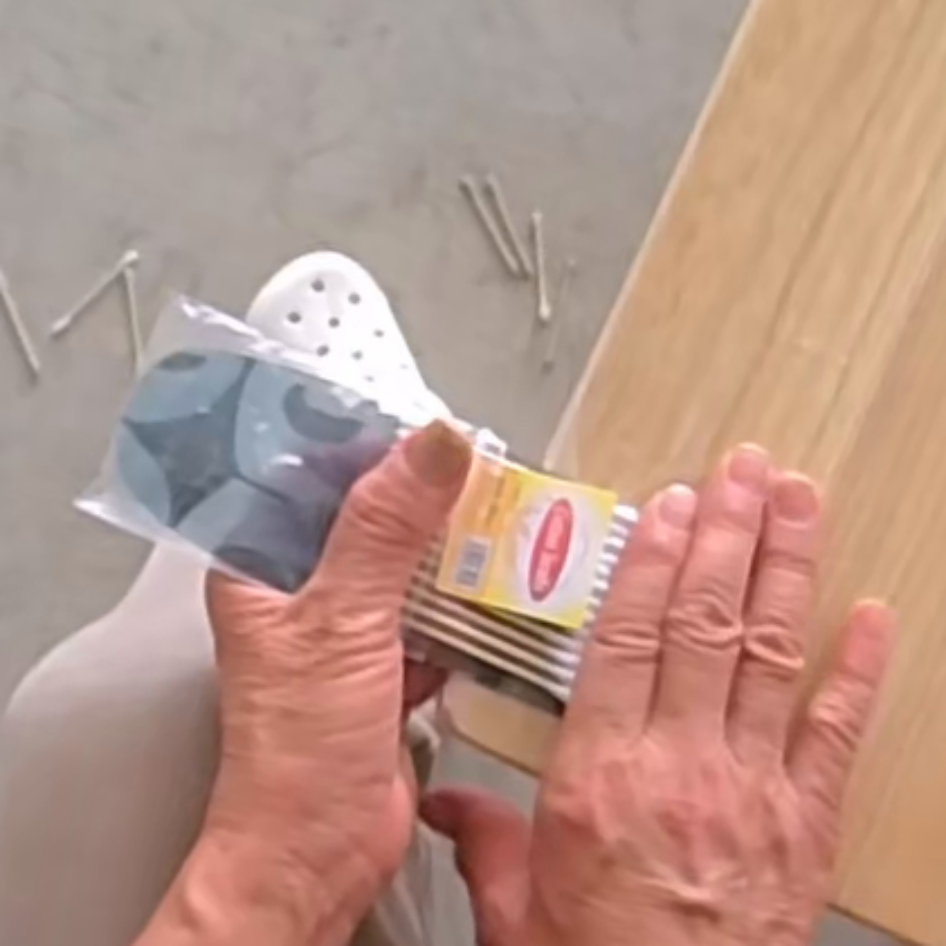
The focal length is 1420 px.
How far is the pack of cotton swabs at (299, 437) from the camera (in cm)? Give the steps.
Opposite edges: (125, 402), (601, 606)
Physical size ≈ 14.2 cm
Size in the image = √((601 − 125)² + (606 − 402)²) = 518 px
Depth = focal length × physical size / size in the image = 1420 × 14.2 / 518 = 38.9 cm
